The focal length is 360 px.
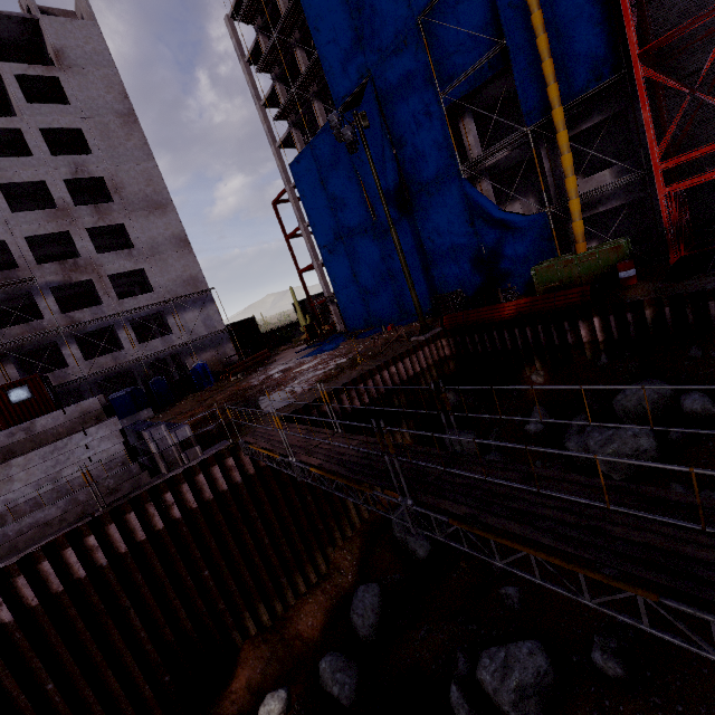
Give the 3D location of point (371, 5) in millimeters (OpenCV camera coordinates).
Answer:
(819, -20674, 20969)

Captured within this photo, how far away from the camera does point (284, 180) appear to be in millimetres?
36375

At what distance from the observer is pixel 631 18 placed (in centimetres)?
1288

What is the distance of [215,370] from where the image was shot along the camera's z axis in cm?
3469

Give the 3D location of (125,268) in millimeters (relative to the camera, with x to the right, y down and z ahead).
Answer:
(-20031, -7674, 30891)

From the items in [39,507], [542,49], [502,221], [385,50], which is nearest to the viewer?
[39,507]

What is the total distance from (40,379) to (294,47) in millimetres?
30500

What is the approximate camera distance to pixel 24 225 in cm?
2719

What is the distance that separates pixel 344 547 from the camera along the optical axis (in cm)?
1403

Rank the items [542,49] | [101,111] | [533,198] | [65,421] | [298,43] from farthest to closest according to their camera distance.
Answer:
1. [101,111]
2. [298,43]
3. [533,198]
4. [542,49]
5. [65,421]

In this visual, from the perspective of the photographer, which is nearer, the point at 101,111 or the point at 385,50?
the point at 385,50

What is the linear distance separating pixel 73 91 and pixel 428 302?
1340 inches

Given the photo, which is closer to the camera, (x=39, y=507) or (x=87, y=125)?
(x=39, y=507)

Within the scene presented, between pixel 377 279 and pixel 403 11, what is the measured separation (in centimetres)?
1590

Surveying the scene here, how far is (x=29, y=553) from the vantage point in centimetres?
898

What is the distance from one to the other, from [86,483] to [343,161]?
85.3ft

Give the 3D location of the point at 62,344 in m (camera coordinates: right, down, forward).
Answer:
(-23.17, -1.01, 28.03)

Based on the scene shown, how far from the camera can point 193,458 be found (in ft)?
38.5

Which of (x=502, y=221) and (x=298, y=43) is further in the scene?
(x=298, y=43)

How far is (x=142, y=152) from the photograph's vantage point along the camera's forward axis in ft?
106

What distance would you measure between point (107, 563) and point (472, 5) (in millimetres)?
27335

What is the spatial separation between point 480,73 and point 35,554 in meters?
26.3

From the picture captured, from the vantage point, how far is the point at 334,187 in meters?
28.9
